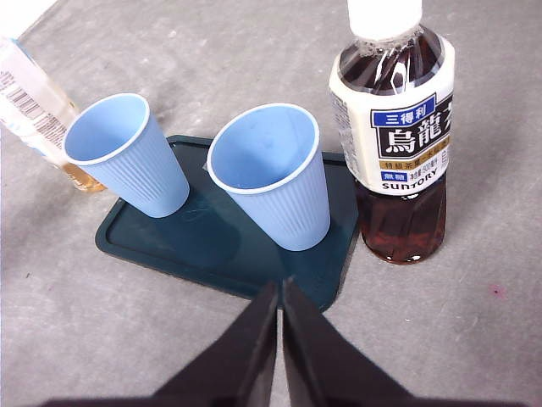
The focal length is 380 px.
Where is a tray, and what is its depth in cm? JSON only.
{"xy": [209, 245], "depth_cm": 36.4}
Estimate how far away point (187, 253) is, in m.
0.365
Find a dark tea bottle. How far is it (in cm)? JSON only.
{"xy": [392, 78], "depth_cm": 17.4}
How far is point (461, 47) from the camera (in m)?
0.421
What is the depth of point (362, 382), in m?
0.070
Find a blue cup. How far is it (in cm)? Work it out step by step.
Position in the image: (115, 140)
Opposite edges: (94, 104), (151, 216)
Size in the image = sqrt((151 - 94)**2 + (216 - 104)**2) = 126 px
True size ~ 11.8 cm
Depth = focal length * true size / size in the image = 380 * 11.8 / 126 = 35.6 cm
